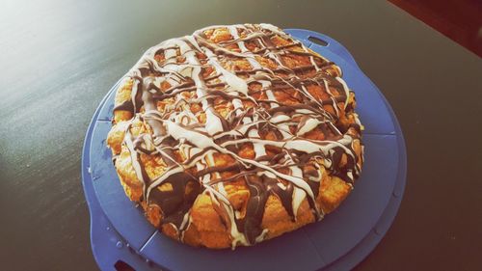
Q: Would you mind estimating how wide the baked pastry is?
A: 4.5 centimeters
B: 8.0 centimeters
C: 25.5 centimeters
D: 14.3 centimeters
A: C: 25.5 centimeters
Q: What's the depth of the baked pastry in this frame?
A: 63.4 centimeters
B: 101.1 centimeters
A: A: 63.4 centimeters
